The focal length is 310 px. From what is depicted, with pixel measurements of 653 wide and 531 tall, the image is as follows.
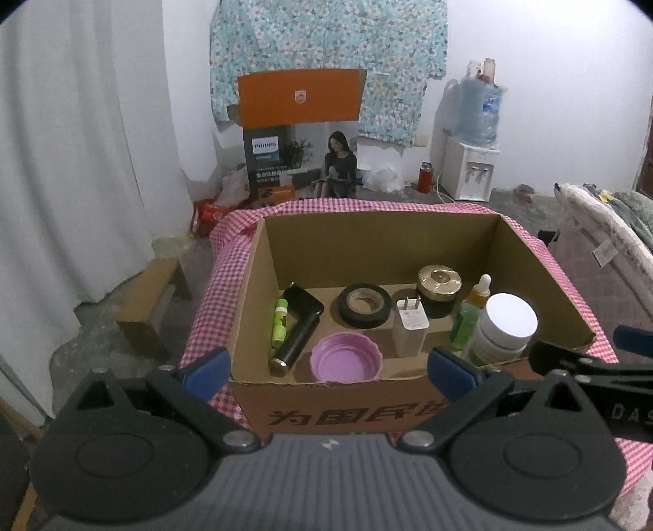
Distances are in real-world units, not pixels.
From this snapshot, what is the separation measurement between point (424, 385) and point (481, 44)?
6.347 ft

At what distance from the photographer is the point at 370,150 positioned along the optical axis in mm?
1712

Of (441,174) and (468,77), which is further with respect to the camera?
(441,174)

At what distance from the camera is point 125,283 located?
110.3cm

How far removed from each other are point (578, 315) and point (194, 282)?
1.19 m

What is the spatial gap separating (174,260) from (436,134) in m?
1.59

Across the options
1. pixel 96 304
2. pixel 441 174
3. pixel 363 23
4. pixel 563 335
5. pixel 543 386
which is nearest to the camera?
pixel 543 386

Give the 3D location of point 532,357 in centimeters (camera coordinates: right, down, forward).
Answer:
(12.9, 5.2, 15.7)

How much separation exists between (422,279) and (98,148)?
3.930 feet

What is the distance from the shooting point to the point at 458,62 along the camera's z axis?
1317 mm

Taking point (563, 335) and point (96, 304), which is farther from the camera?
point (96, 304)

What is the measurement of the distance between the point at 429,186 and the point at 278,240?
159.0 cm

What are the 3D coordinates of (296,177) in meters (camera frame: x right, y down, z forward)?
(-0.132, -0.396, 1.164)

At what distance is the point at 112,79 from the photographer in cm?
80.6

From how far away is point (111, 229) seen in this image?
0.98m

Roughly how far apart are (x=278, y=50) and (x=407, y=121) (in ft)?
2.81

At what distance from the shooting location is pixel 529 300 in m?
0.30

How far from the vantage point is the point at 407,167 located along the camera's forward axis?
70.08 inches

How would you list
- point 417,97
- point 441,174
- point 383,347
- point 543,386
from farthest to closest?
point 441,174 → point 417,97 → point 383,347 → point 543,386

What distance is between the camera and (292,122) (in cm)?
100.8

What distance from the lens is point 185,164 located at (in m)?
1.23

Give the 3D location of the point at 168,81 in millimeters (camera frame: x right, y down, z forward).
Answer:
(-672, -814, 937)
